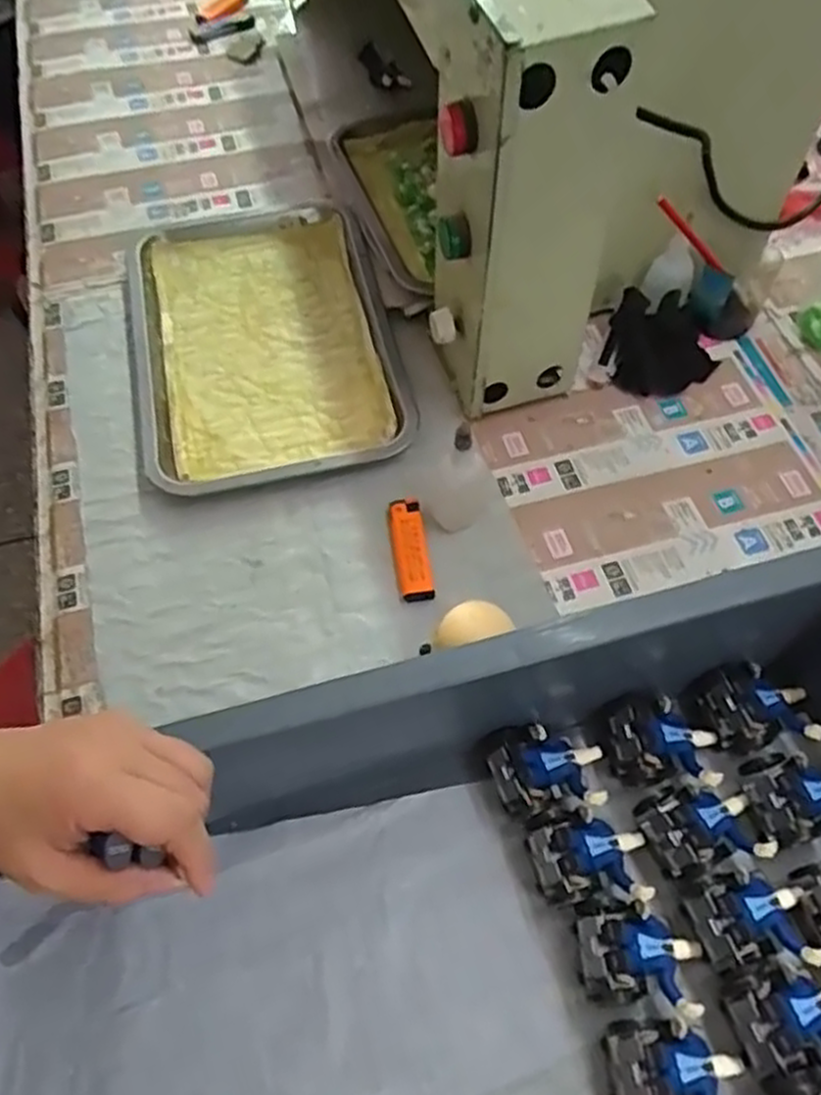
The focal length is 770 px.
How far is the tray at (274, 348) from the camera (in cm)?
66.5
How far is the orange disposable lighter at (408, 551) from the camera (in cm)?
55.9
